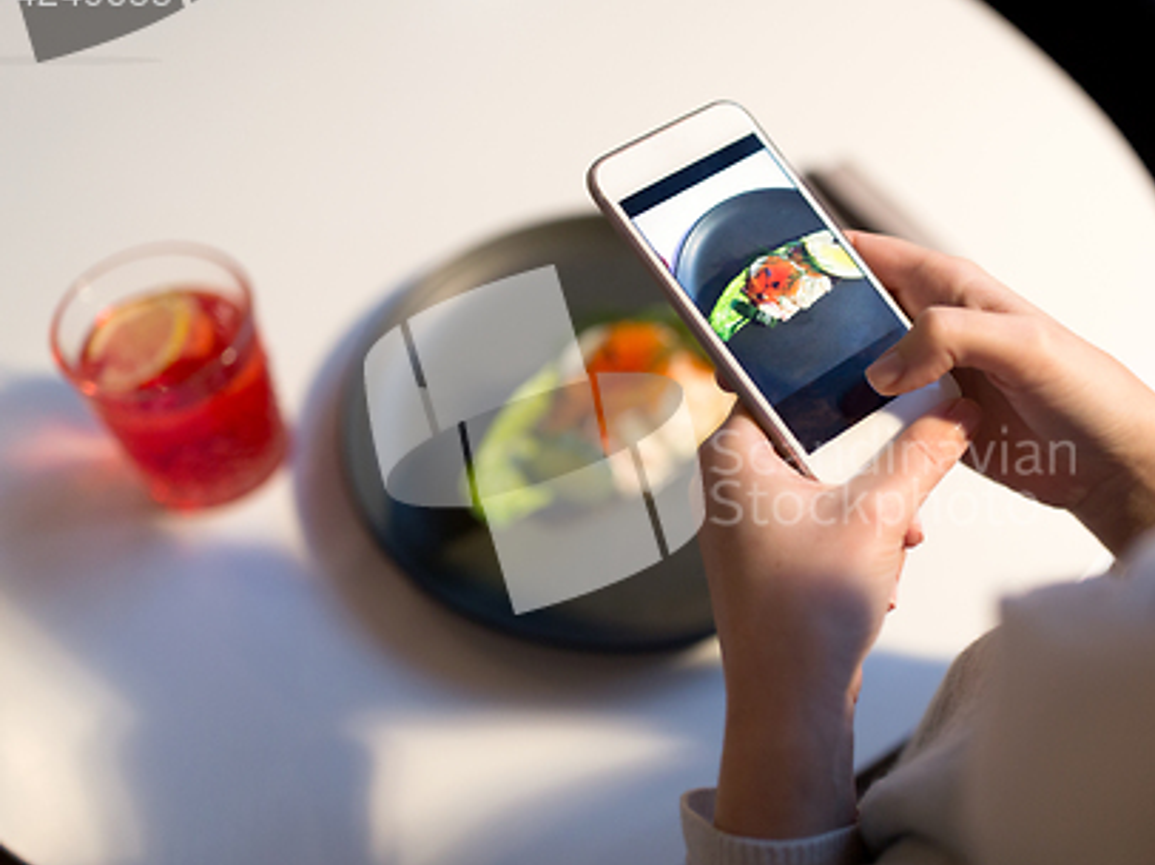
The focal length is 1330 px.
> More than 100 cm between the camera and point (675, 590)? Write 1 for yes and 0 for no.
0
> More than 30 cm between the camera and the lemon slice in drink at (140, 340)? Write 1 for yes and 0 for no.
1
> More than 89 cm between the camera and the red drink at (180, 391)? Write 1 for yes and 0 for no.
0
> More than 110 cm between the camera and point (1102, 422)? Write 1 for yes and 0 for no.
0
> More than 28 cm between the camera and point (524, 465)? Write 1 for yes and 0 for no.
1
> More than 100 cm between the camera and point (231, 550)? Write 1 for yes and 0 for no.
0
